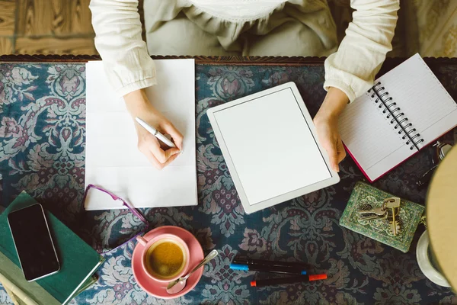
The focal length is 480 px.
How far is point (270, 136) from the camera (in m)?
0.935
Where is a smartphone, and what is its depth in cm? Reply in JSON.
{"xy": [33, 242], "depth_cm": 83.6}
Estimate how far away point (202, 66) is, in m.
0.973
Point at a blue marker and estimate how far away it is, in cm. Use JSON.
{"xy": [267, 268], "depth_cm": 89.1}
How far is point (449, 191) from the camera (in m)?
0.625
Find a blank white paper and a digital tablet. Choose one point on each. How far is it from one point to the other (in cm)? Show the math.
Blank white paper: pixel (122, 140), depth: about 93.6 cm
Digital tablet: pixel (270, 148), depth: about 92.9 cm
Difference across the image: about 29.2 cm
Depth difference = 93.6 - 92.9 = 0.7 cm
Distance = sqrt(difference across the image^2 + depth difference^2) = sqrt(29.2^2 + 0.7^2) = 29.2 cm
